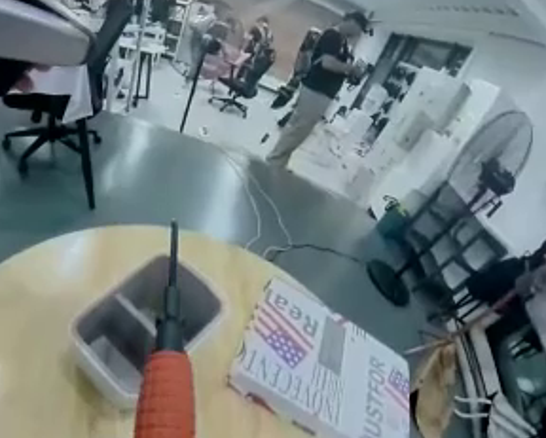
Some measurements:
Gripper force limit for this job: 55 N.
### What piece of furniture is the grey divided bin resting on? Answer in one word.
Table

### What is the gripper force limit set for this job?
The gripper force limit is 55 N.

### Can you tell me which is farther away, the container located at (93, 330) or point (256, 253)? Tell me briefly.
The more distant is point (256, 253).

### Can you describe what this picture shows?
It shows a tilted view of a busy workroom, with a tool with an orange handle above a round wooden table, and a person standing among desks, chairs and equipment in the background.

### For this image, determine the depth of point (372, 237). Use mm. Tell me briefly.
2823 millimetres from the camera.

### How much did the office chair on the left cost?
I can't tell its price from the photo.

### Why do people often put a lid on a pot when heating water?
A lid keeps the heat in, so the water boils sooner.

